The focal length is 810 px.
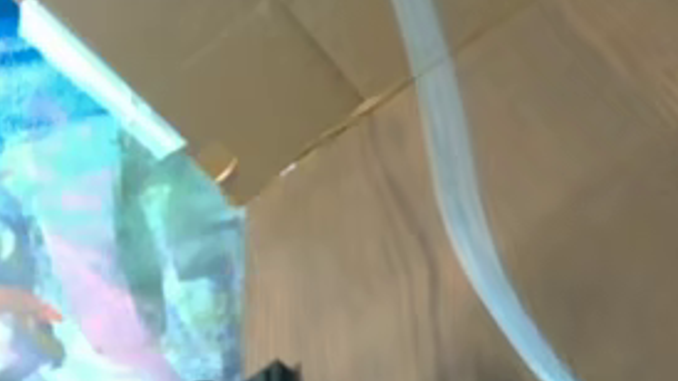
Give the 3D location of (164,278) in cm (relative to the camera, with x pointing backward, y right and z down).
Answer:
(-112.3, -22.2, 11.4)

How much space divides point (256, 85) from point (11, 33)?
0.862 ft

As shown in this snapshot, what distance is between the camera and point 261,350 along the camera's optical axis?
0.789 meters

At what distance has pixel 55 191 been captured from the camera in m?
1.052

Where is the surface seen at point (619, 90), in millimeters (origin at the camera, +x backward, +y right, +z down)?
(-690, 252, -90)

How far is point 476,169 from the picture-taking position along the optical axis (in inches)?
29.82

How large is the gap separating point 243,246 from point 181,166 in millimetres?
145

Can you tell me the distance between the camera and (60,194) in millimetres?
1054

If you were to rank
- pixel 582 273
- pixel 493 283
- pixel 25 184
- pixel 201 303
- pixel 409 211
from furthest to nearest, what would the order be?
pixel 201 303
pixel 25 184
pixel 409 211
pixel 493 283
pixel 582 273

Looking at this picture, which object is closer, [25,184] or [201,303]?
[25,184]

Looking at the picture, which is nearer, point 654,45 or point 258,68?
point 654,45

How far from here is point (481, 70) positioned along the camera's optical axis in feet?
2.905

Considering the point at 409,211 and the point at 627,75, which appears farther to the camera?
the point at 409,211

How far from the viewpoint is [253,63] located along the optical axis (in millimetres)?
972

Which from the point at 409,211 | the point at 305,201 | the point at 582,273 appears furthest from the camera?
the point at 305,201

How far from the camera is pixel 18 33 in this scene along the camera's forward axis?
0.946 meters

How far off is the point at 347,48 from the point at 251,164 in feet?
0.636

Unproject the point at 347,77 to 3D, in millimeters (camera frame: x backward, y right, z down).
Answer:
(-985, 14, -137)

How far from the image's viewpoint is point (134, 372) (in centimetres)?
119.3

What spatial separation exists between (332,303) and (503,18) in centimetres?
41.1

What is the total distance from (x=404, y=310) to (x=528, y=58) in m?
0.325

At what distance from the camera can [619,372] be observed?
1.604 feet

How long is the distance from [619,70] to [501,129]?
0.430 feet
